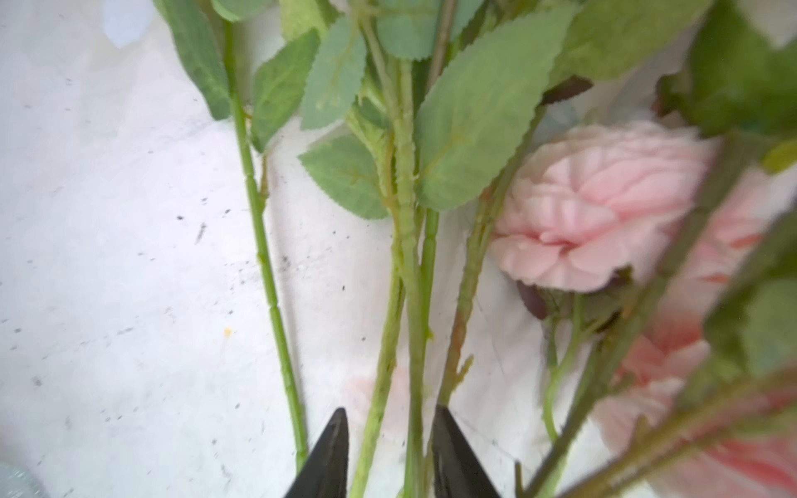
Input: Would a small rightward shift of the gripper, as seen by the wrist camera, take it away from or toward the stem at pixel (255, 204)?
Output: away from
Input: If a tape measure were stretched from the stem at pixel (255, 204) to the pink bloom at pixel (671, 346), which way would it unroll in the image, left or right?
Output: right
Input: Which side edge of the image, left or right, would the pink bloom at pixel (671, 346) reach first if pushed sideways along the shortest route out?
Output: right
